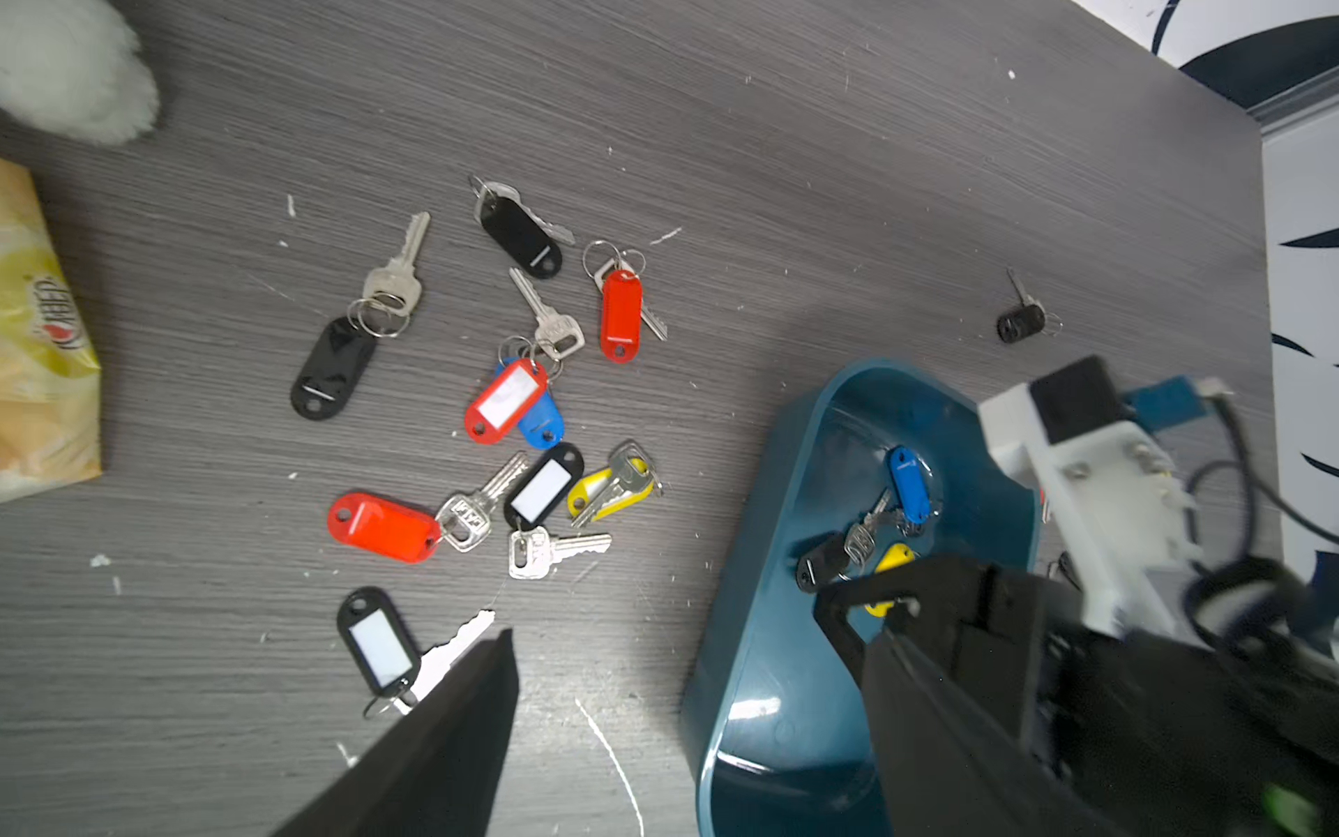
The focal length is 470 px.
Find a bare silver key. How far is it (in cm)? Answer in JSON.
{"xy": [560, 338], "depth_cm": 25.5}
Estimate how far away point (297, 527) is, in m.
0.21
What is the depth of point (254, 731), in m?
0.20
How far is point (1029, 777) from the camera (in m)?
0.06
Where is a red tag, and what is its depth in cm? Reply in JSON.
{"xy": [518, 388], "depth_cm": 23.9}
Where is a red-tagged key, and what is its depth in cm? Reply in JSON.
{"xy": [374, 524], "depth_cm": 21.9}
